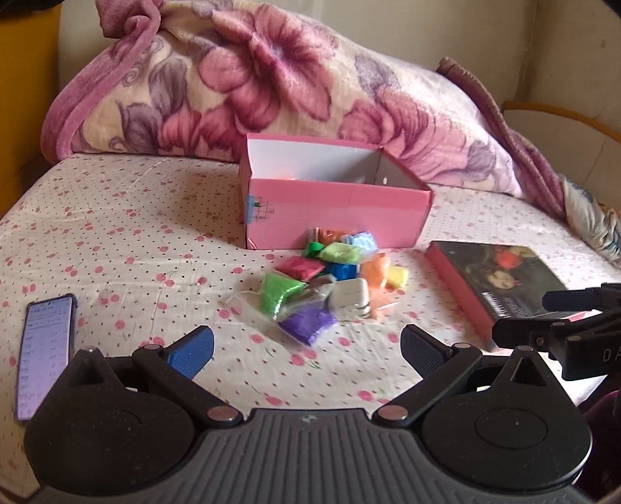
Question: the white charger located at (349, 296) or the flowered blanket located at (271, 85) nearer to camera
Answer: the white charger

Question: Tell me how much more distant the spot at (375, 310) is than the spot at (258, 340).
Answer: around 5.3 centimetres

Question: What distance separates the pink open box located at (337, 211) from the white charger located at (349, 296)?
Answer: around 12.9 centimetres

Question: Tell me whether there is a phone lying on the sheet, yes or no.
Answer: Yes, on the left.

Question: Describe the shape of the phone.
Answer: A rectangle with rounded corners.

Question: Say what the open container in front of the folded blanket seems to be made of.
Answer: It seems to be made of cardboard.

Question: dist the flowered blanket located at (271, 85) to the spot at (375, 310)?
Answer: around 52.8 centimetres

